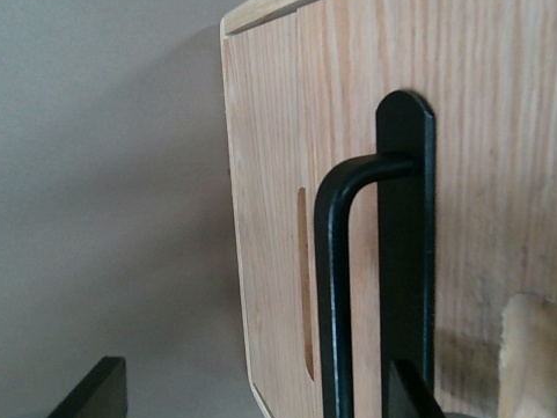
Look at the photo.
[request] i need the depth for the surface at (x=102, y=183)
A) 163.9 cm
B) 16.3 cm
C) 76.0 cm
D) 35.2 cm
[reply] D)
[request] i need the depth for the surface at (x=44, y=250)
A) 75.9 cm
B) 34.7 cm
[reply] B)
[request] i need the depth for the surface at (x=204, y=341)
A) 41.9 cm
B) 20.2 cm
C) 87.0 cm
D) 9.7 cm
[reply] A)
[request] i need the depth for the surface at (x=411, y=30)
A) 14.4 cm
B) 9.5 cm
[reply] A)
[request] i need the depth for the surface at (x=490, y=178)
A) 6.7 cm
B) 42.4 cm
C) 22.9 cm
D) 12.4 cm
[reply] D)
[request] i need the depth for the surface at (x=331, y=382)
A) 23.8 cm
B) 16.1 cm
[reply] B)
